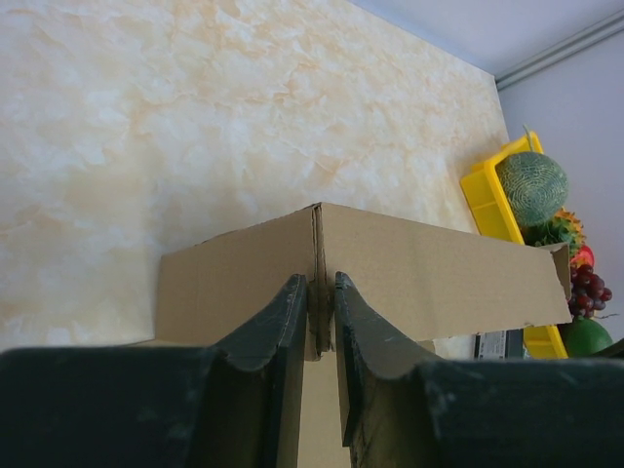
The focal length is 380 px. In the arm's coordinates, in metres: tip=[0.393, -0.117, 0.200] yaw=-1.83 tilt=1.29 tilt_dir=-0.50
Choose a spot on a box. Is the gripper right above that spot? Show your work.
Box: pixel (441, 283)
Spot straight below the gripper: (319, 283)
Offset right in the image ≈ 0.077 m
Offset up in the image ≈ 0.009 m
Image right, in the arm's axes = (cos(yaw), sin(yaw)) = (cos(-1.83), sin(-1.83)) = (-0.256, -0.967)
Image up, in the arm's axes = (-sin(yaw), cos(yaw)) = (0.967, -0.256)
Move = offset right · image right + offset up · image up = 0.077 · (-0.256, -0.967) + 0.009 · (0.967, -0.256) = (-0.011, -0.077) m
Goal = tip + move = (0.393, -0.117) + (-0.011, -0.077) = (0.382, -0.194) m
Distance to move = √((-0.011)² + (-0.077)²) = 0.078 m
Lined up (within 0.02 m)? 0.078 ≥ 0.02, so no
